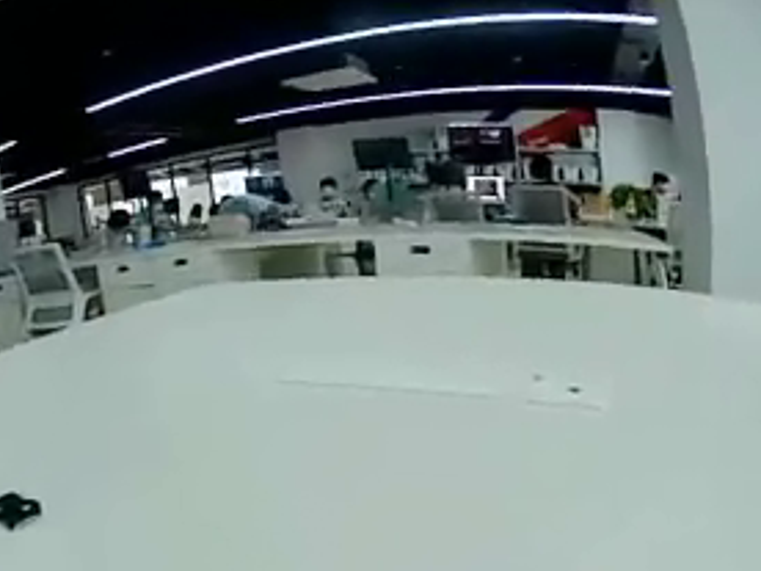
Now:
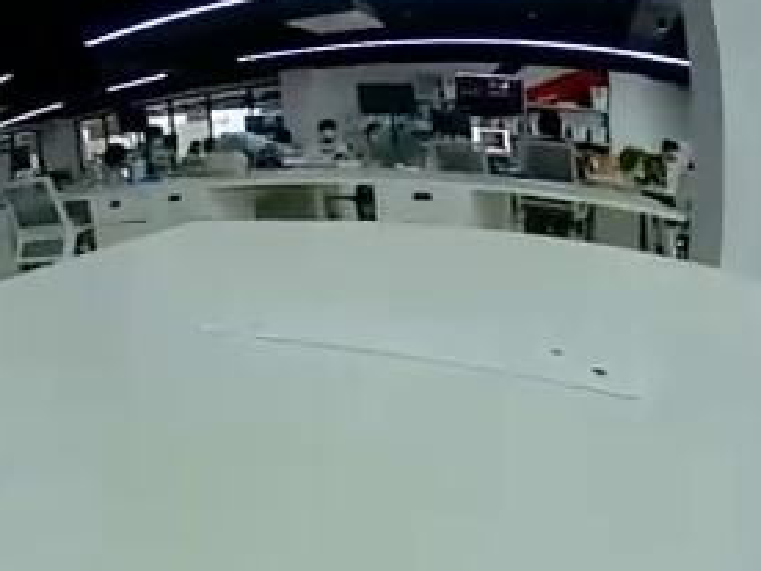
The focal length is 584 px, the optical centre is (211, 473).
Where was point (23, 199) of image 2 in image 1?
[32, 266]
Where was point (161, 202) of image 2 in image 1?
[167, 267]
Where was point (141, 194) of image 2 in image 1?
[148, 259]
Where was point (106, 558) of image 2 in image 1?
[162, 561]
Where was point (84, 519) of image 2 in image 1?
[138, 533]
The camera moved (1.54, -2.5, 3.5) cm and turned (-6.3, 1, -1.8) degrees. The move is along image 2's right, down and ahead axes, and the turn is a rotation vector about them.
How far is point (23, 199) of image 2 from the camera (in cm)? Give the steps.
In image 1: (32, 266)
Lens distortion: too large to triangulate
Depth ~ 300.5 cm
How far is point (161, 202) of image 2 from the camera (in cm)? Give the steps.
In image 1: (167, 267)
Lens distortion: too large to triangulate
Depth ~ 275.3 cm
